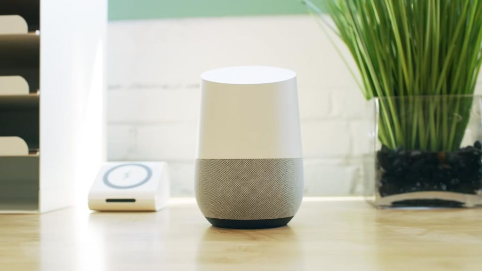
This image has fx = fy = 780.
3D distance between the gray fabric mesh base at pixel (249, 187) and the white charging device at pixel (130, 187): 270 mm
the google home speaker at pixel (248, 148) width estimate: 92 mm
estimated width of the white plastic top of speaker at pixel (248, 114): 87 mm
